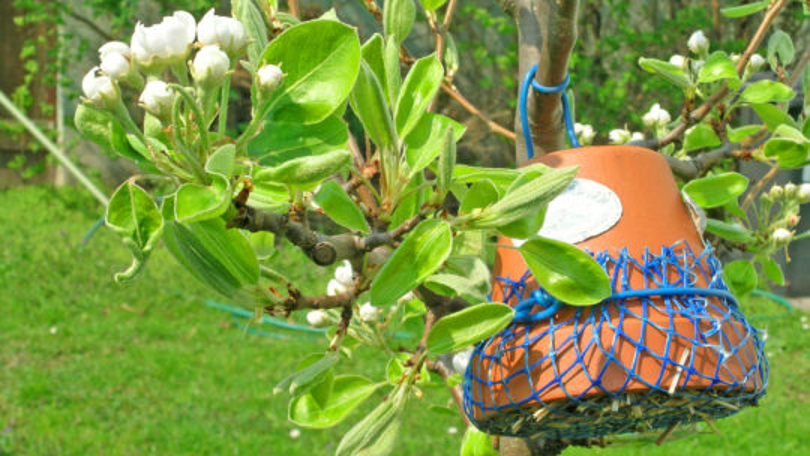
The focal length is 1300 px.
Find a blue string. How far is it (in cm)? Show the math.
Position in the image: (545, 90)
Edges: (534, 65), (572, 146)
Size in pixels = √((572 − 534)² + (146 − 65)²) = 89 px
Real size ≈ 4.8 cm
Distance = focal length × real size / size in pixels = 1300 × 4.8 / 89 = 70.1 cm
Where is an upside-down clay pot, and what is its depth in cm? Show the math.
Position in the image: (612, 326)
Edges: (501, 431), (696, 224)
Size in pixels = √((696 − 501)² + (431 − 224)²) = 284 px
Real size ≈ 13.5 cm
Distance = focal length × real size / size in pixels = 1300 × 13.5 / 284 = 61.8 cm
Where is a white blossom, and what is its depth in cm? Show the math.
Position in the image: (164, 38)
Edges: (132, 53), (195, 24)
Size in pixels = √((195 − 132)² + (53 − 24)²) = 69 px
Real size ≈ 2.5 cm
Distance = focal length × real size / size in pixels = 1300 × 2.5 / 69 = 47.1 cm
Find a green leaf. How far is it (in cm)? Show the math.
Position in the image: (521, 201)
Edges: (464, 228), (576, 168)
Size in pixels = √((576 − 464)² + (228 − 168)²) = 127 px
Real size ≈ 5.1 cm
Distance = focal length × real size / size in pixels = 1300 × 5.1 / 127 = 52.2 cm
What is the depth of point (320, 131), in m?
0.517
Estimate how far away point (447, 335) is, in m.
0.586
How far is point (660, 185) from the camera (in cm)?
67.2
